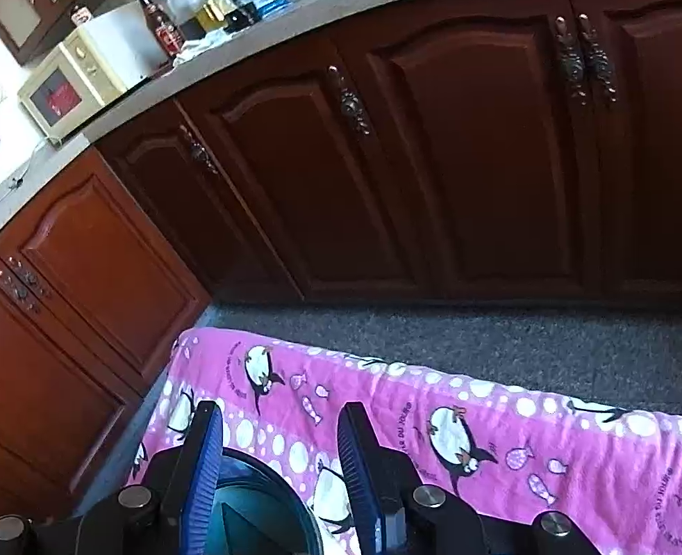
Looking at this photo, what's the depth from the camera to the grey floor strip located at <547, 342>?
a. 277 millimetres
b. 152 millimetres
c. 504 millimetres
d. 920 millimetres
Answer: d.
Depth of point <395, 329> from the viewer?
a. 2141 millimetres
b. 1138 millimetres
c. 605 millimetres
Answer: b.
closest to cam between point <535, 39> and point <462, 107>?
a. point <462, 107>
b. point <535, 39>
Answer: b.
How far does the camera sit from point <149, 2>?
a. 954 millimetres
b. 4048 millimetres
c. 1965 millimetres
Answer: a.
